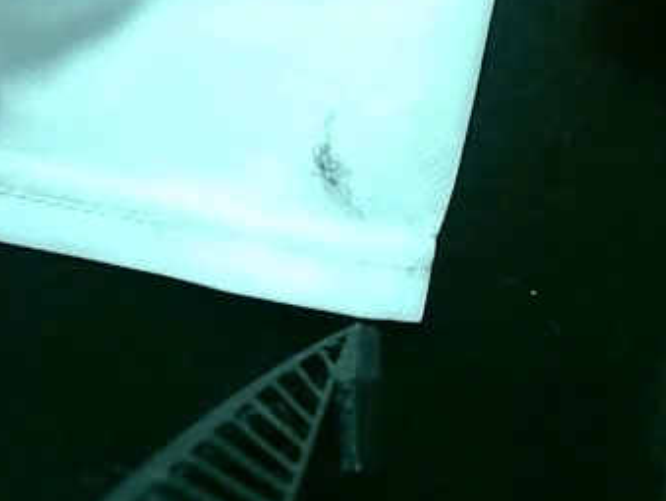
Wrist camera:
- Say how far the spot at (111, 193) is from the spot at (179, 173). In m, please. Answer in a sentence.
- From the spot at (111, 193) to the spot at (179, 173) it is 0.014 m.
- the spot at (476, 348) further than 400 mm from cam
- no
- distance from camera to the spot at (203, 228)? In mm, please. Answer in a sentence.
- The z-distance from the camera to the spot at (203, 228) is 179 mm.
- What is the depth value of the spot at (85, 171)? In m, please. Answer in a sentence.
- The distance between the lens and the spot at (85, 171) is 0.179 m.
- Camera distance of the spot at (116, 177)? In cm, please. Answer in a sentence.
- In this image, the depth of the spot at (116, 177) is roughly 17.9 cm.
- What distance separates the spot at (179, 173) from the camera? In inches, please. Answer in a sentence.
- The estimated depth of the spot at (179, 173) from the camera is 7.0 in.
